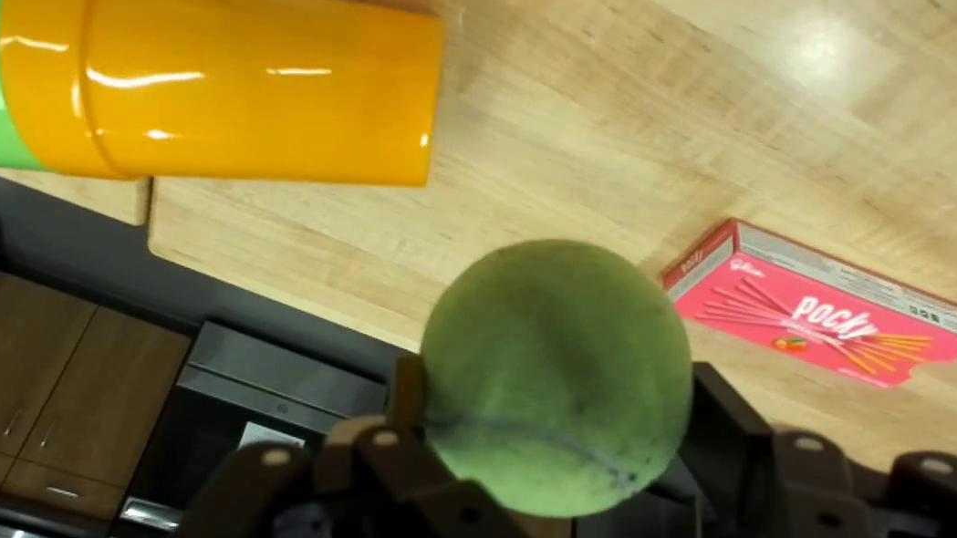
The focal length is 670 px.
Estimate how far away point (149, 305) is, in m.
2.466
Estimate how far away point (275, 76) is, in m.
0.238
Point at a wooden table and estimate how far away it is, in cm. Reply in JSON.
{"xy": [561, 172], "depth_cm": 33.1}
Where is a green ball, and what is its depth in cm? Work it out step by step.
Position in the image: (558, 363)
Edge pixels: (556, 239), (556, 518)
Apparent size = 518 - 239 = 279 px
Physical size ≈ 6.6 cm
Depth = focal length · physical size / apparent size = 670 · 6.6 / 279 = 15.8 cm
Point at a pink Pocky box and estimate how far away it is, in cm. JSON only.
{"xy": [836, 312], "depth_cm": 34.1}
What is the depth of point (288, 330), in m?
2.427
